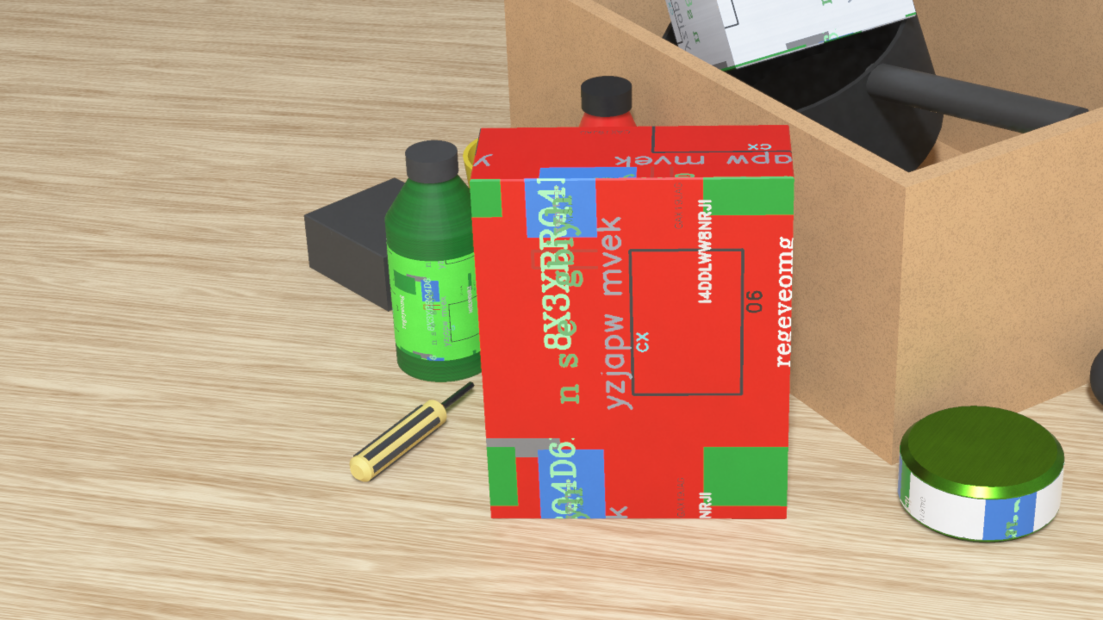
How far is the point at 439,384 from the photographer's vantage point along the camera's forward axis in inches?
48.82

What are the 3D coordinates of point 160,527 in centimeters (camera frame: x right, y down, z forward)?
(-20.9, 11.6, 112.5)

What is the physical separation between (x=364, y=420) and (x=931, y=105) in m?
0.382

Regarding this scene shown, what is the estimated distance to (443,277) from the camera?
120.7 cm

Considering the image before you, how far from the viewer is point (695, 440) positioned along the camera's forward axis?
1.087 meters

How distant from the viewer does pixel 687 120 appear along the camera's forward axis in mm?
1225

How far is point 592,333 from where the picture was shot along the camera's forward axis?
1.059 meters

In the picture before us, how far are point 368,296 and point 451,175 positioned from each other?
159mm

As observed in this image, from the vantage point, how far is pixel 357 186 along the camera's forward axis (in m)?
1.472

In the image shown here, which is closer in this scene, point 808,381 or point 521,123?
point 808,381

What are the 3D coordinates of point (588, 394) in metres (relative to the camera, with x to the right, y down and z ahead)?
(0.019, 0.043, 1.077)

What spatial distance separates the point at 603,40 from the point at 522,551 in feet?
1.142

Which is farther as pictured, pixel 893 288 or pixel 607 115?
pixel 607 115

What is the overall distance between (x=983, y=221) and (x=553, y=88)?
348 mm

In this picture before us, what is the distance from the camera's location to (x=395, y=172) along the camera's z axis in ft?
4.884

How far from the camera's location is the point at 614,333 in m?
1.058

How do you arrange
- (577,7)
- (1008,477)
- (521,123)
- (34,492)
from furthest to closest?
(521,123), (577,7), (34,492), (1008,477)
